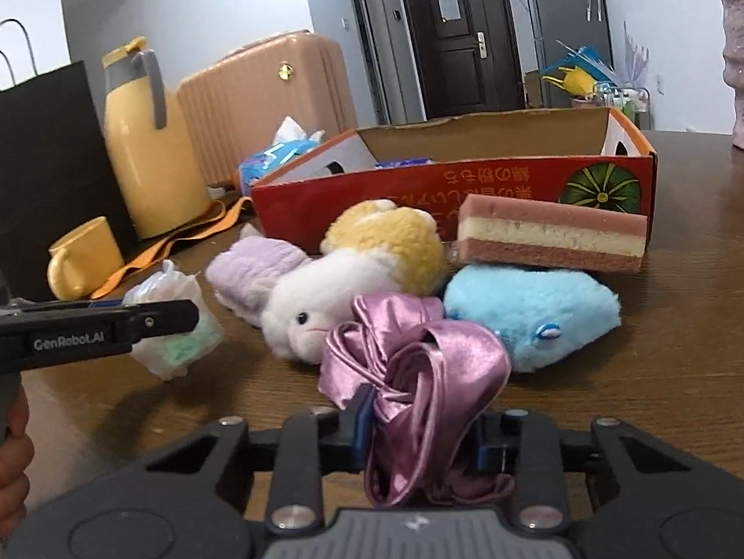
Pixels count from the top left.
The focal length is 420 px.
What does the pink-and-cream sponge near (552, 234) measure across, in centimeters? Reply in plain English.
The breadth of the pink-and-cream sponge near (552, 234) is about 3.2 centimeters.

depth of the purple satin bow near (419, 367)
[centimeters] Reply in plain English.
The purple satin bow near (419, 367) is at a depth of 11.9 centimeters.

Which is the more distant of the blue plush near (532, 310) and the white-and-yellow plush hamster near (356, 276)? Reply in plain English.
Of the blue plush near (532, 310) and the white-and-yellow plush hamster near (356, 276), the one farther from the camera is the white-and-yellow plush hamster.

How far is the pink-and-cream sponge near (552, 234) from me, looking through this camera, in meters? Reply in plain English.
The pink-and-cream sponge near (552, 234) lies at roughly 0.201 meters from the camera.

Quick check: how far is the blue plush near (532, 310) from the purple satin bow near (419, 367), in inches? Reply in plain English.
Between the blue plush near (532, 310) and the purple satin bow near (419, 367), the distance is 3.0 inches.

